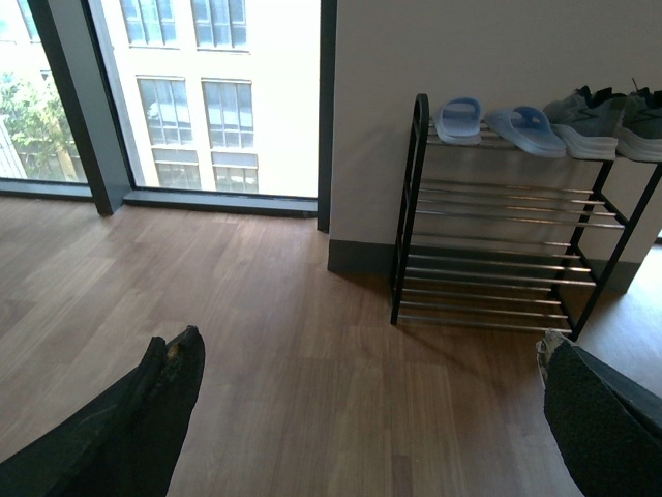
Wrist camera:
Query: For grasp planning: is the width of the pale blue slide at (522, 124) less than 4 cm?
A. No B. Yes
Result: A.
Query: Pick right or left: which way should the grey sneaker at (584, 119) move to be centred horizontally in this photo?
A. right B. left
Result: B.
